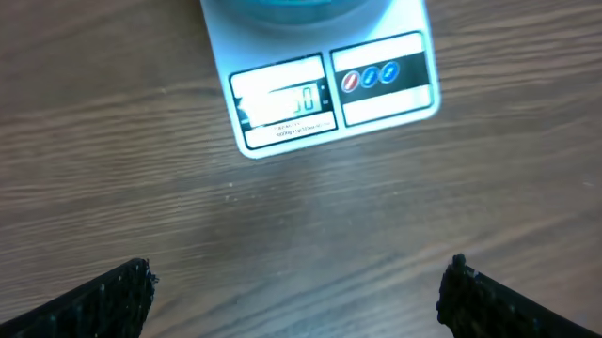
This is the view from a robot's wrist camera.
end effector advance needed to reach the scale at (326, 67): 15.5 centimetres
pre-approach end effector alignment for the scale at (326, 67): 1.8 centimetres to the right / 4.2 centimetres up
